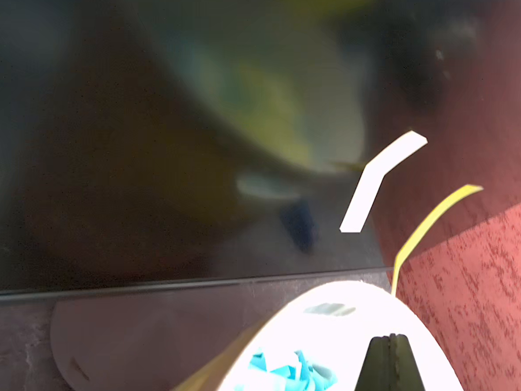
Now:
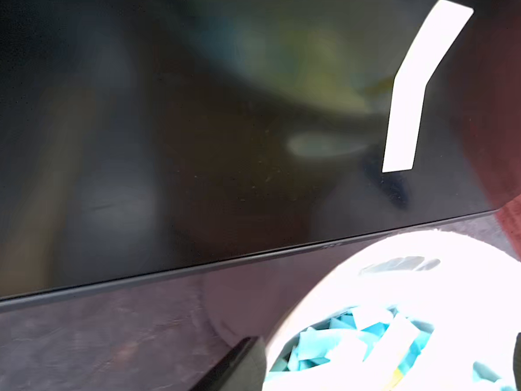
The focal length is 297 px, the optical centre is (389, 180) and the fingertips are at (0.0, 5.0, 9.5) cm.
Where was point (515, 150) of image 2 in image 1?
[413, 219]
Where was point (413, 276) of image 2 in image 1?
[328, 321]
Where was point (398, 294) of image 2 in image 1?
[310, 337]
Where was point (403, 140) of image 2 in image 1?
[358, 214]
